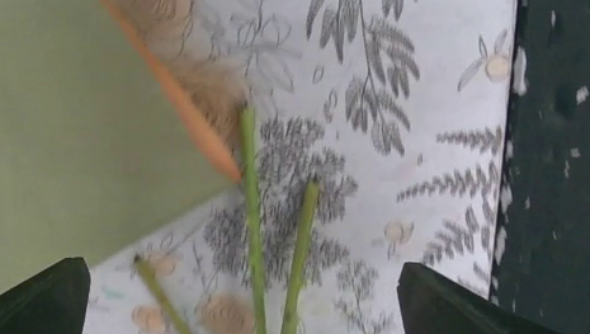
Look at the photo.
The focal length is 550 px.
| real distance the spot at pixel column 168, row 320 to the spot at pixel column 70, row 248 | 0.058 metres. |
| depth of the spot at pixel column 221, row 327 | 0.256 metres. |
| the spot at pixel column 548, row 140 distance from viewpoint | 0.194 metres. |
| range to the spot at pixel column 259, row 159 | 0.208 metres. |
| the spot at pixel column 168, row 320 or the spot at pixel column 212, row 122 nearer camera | The spot at pixel column 212, row 122. |
